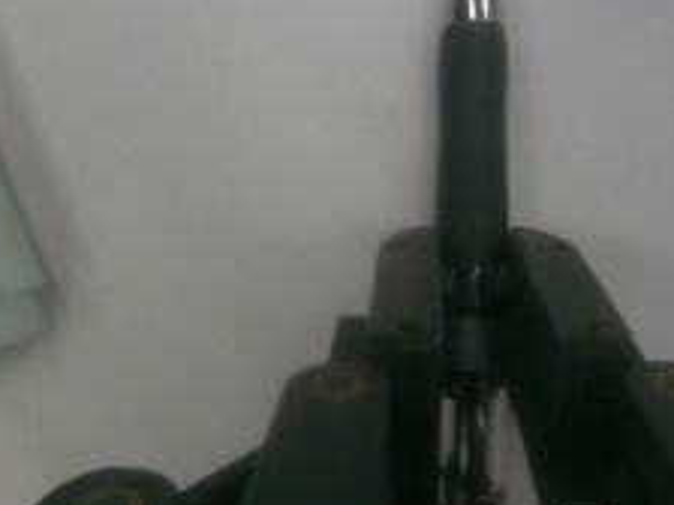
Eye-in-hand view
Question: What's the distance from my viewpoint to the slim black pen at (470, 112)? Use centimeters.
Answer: Roughly 8.4 cm.

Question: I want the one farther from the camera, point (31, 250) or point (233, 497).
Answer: Point (31, 250).

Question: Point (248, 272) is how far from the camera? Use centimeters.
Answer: Roughly 11.7 cm.

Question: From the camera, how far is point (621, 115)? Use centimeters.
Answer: Roughly 10.7 cm.

